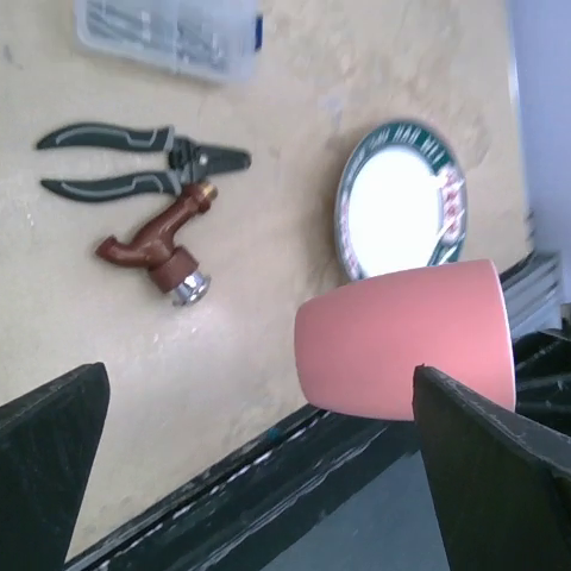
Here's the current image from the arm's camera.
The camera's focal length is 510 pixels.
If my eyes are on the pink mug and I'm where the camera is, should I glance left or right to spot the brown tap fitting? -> left
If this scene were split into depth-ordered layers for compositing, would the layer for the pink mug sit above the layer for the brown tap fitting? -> yes
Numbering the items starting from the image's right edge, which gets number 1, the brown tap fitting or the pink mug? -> the pink mug
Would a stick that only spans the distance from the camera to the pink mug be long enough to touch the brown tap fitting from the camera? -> no
